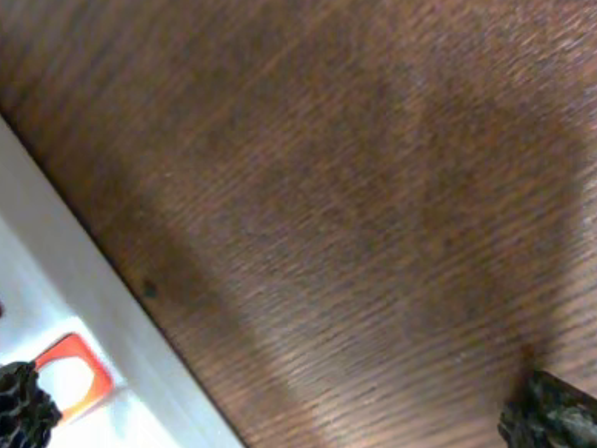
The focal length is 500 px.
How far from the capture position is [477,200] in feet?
0.301

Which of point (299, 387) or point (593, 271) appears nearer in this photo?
point (593, 271)

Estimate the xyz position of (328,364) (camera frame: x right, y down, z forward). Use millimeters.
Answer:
(7, 31, 114)

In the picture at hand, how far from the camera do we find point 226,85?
102 mm

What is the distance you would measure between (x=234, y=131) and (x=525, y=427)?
8.1 centimetres

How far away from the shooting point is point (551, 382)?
90 millimetres

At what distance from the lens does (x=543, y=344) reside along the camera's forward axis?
0.096 metres

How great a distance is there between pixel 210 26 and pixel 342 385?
83mm

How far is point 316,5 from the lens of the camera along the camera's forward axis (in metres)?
0.091

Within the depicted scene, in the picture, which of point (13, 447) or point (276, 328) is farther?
point (276, 328)

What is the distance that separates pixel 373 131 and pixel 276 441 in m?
0.081

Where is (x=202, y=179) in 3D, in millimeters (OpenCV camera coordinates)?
(-21, -10, 111)

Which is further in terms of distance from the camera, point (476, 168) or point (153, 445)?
point (153, 445)

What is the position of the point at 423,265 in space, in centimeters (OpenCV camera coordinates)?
(2.5, 0.8, 9.9)

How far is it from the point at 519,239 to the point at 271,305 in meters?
0.054

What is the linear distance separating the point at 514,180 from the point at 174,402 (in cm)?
8.9

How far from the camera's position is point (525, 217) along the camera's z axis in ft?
0.295

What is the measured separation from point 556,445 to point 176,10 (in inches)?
4.27

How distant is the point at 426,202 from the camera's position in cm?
9.5

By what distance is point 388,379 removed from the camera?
0.361 ft

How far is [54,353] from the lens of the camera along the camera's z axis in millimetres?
111
